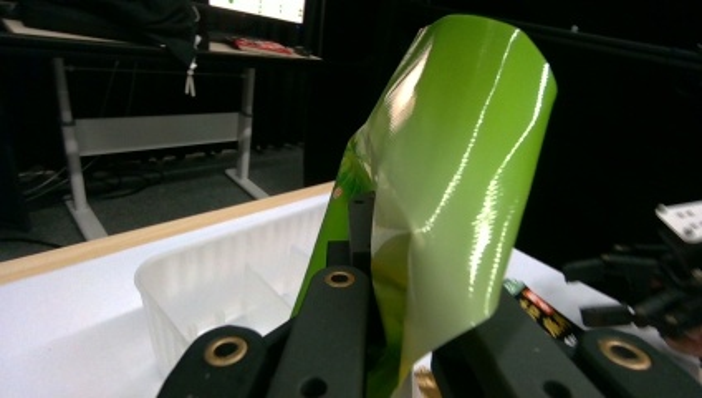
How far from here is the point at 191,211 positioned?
1.647m

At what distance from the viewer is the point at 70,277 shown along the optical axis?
1.104 ft

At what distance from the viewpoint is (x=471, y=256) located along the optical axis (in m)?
0.065

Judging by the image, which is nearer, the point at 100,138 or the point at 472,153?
the point at 472,153

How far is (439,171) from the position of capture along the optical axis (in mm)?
71

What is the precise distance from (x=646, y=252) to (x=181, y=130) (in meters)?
1.715

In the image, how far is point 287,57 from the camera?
1283mm

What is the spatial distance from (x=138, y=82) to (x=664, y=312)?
1.885 meters

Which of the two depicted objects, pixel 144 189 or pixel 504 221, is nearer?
pixel 504 221

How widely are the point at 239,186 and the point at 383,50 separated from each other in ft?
3.337

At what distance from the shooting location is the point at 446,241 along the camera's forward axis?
0.066 m

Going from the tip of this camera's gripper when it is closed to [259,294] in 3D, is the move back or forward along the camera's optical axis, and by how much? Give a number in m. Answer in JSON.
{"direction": "forward", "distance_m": 0.192}

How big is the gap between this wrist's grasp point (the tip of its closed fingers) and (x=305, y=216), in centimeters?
24.3

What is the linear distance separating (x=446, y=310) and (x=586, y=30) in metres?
1.314

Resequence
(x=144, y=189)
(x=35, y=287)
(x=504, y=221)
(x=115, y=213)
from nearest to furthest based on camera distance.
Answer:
(x=504, y=221)
(x=35, y=287)
(x=115, y=213)
(x=144, y=189)

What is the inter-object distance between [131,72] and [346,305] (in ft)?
6.141

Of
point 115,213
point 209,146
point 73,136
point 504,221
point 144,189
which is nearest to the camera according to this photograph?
point 504,221

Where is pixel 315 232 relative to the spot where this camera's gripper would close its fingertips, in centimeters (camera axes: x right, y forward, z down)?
(-4.6, 25.7, 2.7)

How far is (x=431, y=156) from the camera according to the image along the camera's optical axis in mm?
73

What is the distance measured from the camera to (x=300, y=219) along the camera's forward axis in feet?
1.141

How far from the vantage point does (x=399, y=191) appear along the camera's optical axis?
7.3 cm

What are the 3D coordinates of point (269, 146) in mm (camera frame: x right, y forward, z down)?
(-545, 2391, -349)

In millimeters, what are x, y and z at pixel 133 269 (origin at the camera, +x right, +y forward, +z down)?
(-219, 360, 71)

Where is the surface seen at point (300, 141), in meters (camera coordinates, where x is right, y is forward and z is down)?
(-0.358, 2.546, -0.406)

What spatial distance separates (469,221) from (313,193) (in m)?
0.571

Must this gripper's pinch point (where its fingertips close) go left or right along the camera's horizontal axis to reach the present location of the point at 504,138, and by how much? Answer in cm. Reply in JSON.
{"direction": "right", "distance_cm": 2.1}
